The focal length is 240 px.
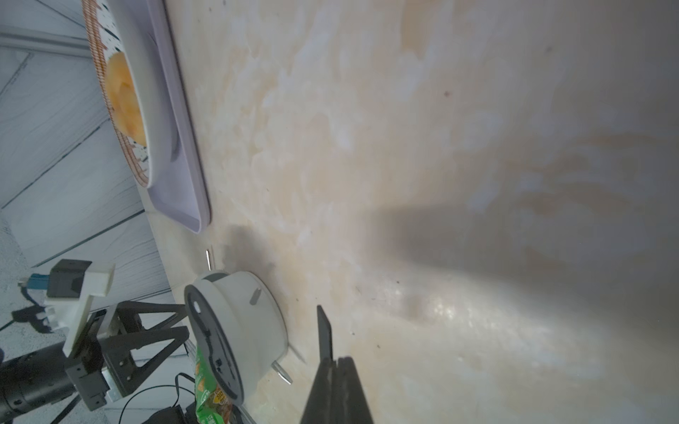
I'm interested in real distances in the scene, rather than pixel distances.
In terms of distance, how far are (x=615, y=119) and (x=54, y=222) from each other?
33.50 inches

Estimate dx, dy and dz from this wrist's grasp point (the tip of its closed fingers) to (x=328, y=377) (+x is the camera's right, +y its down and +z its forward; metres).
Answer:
(-0.003, -0.003, -0.016)

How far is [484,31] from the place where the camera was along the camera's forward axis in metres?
0.075

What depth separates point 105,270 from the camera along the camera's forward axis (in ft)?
0.852

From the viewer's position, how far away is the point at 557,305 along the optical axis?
8.1cm

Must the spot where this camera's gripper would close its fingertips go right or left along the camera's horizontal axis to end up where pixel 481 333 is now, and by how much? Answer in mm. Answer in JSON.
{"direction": "right", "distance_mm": 61}

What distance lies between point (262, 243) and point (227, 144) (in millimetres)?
90

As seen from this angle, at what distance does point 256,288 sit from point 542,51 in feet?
0.756

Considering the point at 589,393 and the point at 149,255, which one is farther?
the point at 149,255

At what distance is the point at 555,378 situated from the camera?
8.7 centimetres

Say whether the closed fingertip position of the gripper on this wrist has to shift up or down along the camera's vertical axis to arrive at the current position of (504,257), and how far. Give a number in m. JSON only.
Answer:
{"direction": "up", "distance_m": 0.040}

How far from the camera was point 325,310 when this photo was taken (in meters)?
0.180

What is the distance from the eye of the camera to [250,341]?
7.71 inches

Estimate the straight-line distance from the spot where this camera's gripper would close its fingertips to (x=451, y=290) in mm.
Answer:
57

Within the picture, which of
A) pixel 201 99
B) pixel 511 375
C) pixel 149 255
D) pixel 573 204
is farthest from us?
pixel 149 255

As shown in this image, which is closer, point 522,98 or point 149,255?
point 522,98

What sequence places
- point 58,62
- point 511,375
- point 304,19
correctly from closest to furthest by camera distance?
point 511,375 → point 304,19 → point 58,62

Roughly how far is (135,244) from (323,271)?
70.0cm

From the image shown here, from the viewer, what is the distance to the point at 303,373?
239mm

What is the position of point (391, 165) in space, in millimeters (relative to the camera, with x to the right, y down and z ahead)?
(26, -26, 110)

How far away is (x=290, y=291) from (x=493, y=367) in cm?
15.3

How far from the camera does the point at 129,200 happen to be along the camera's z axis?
600mm

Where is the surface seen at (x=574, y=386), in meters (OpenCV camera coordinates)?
(0.084, 0.053, 0.083)

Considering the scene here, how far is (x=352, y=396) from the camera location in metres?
0.070

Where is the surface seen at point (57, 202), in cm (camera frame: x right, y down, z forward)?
(-62.5, -5.0, 53.2)

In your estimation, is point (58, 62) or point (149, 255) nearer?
point (58, 62)

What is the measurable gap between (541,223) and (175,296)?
789 mm
